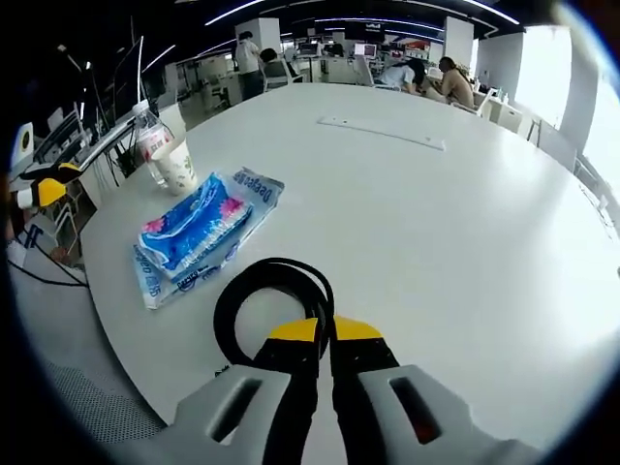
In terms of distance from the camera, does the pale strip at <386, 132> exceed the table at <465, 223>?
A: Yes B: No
A
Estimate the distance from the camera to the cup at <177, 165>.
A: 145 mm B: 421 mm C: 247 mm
C
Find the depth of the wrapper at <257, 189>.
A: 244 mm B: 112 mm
A
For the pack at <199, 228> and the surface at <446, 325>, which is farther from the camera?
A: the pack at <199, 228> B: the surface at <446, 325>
A
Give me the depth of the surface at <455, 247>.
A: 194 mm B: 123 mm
A
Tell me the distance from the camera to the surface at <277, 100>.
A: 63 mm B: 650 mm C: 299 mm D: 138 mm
B
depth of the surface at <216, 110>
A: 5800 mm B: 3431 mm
B
